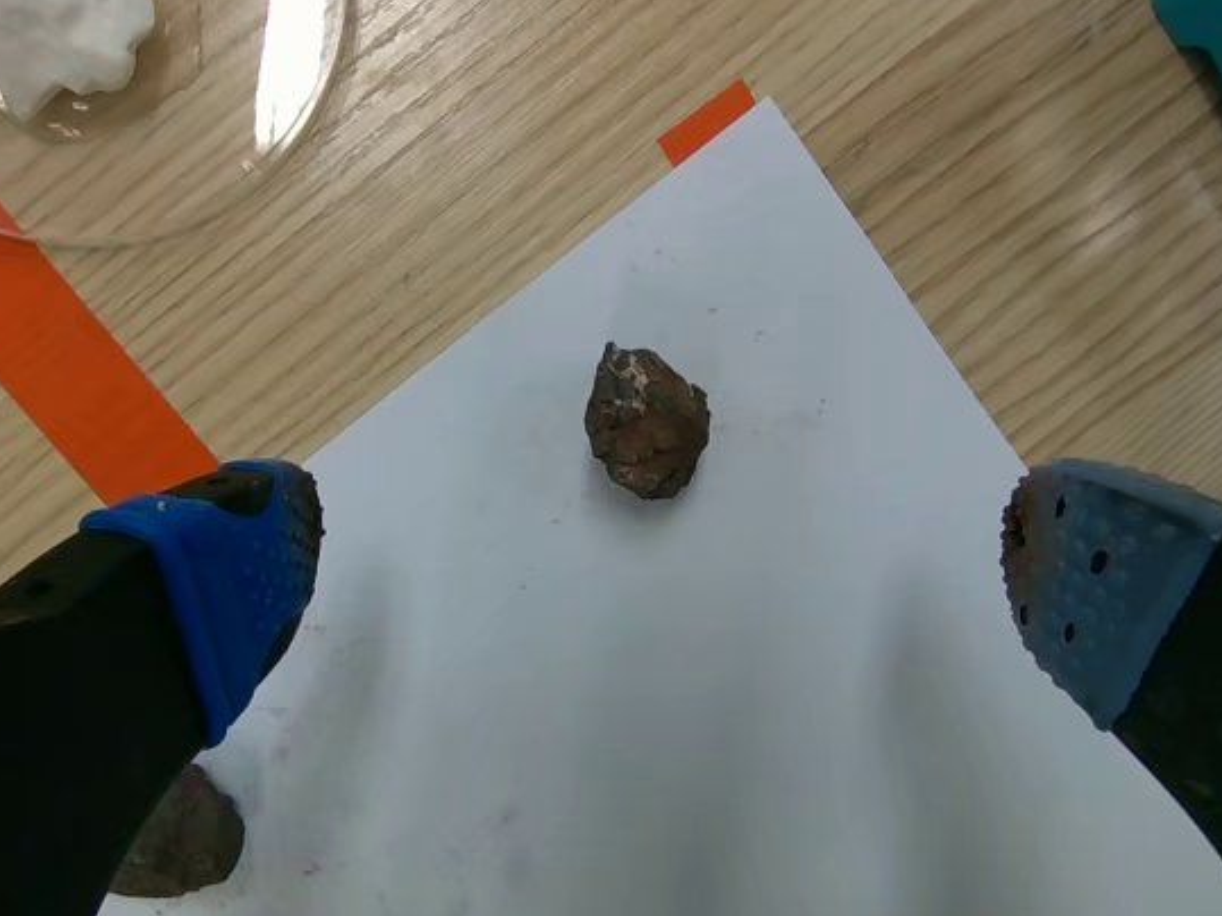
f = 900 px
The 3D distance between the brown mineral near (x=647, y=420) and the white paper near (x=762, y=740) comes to three inches.
